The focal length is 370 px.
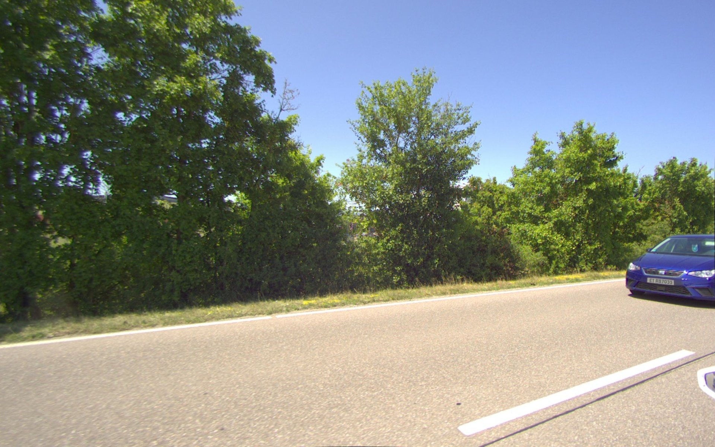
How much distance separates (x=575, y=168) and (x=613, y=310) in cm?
990

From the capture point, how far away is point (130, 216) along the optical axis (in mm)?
6947

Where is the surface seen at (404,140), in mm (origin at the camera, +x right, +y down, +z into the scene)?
(1356, -2537, 11348)

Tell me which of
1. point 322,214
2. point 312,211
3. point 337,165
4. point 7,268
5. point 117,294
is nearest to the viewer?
point 7,268

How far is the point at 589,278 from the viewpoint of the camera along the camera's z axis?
1090 centimetres

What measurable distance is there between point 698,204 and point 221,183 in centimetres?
2522

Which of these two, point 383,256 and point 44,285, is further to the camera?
point 383,256

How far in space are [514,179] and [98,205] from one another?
14.7 metres

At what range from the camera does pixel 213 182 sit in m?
8.32

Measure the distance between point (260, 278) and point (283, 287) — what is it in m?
0.71

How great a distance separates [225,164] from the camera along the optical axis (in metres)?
7.63

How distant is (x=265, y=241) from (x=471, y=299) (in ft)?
15.4

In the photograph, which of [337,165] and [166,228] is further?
[337,165]

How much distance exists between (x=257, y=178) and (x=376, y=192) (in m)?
3.17

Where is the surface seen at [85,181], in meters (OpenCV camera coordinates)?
(-5.37, -0.83, 7.17)

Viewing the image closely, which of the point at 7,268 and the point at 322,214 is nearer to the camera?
the point at 7,268

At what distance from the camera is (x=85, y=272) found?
21.4 feet

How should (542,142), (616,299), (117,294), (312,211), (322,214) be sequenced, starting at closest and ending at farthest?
(117,294) → (616,299) → (322,214) → (312,211) → (542,142)

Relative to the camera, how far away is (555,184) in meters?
15.2

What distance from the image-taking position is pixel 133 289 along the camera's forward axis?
7.12 metres

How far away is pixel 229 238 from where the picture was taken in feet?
25.9

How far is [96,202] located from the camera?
6.94 meters

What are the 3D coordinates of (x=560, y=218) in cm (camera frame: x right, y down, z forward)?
(785, -27, 1436)
